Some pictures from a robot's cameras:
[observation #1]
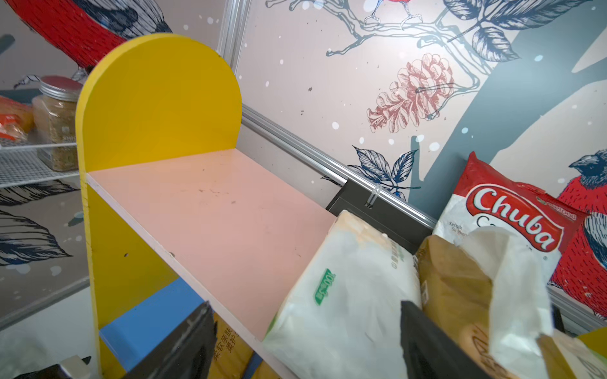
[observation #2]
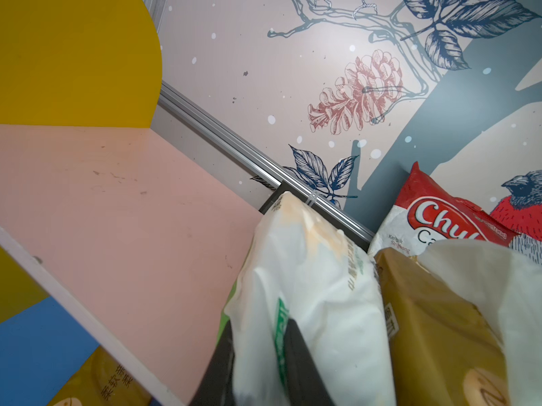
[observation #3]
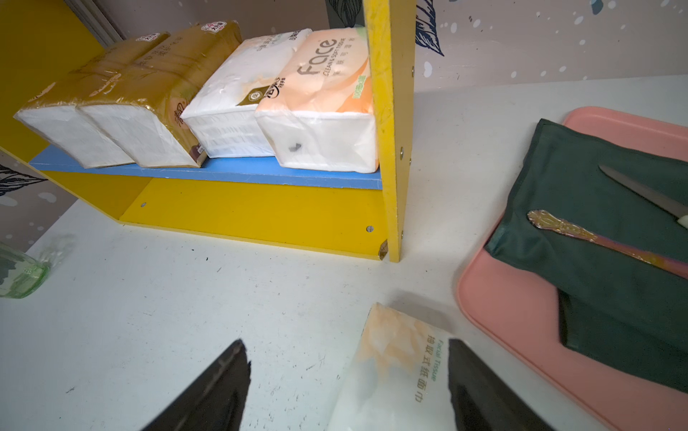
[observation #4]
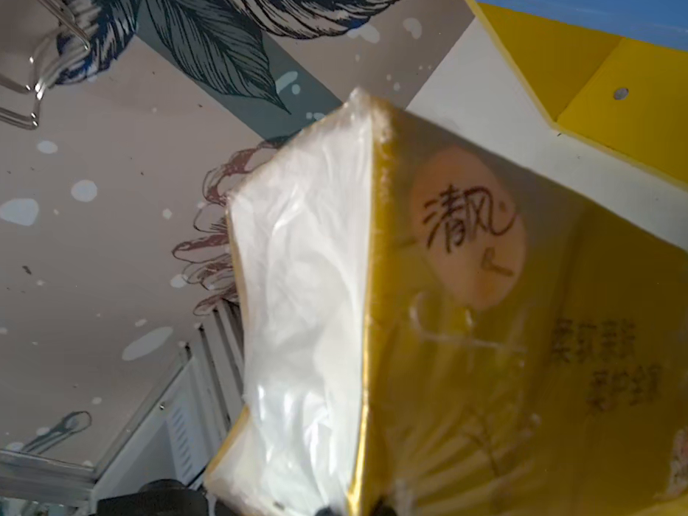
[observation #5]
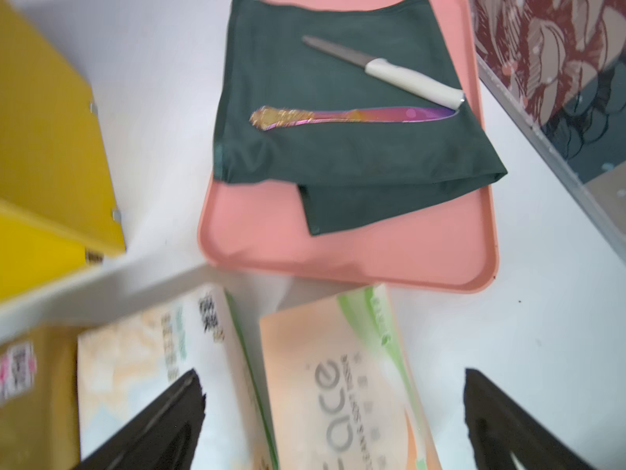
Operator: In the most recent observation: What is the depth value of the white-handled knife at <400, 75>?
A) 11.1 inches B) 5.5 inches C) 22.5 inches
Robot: A) 11.1 inches
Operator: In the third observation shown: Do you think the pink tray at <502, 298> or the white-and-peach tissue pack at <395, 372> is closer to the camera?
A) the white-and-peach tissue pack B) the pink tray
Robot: A) the white-and-peach tissue pack
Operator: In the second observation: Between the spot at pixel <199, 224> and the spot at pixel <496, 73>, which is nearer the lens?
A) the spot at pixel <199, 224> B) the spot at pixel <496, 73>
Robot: A) the spot at pixel <199, 224>
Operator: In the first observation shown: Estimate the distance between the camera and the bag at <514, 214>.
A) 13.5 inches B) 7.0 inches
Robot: A) 13.5 inches
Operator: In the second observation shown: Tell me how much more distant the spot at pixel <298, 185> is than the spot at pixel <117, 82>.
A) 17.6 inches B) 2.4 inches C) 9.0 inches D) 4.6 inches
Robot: C) 9.0 inches
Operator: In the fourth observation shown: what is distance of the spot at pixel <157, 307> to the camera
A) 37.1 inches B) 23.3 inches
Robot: B) 23.3 inches
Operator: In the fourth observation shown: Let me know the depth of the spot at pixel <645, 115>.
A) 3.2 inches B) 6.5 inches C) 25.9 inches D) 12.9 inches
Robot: D) 12.9 inches
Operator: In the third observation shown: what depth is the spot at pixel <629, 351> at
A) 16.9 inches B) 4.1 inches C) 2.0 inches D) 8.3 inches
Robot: D) 8.3 inches
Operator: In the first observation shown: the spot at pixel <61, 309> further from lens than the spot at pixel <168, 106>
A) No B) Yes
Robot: B) Yes
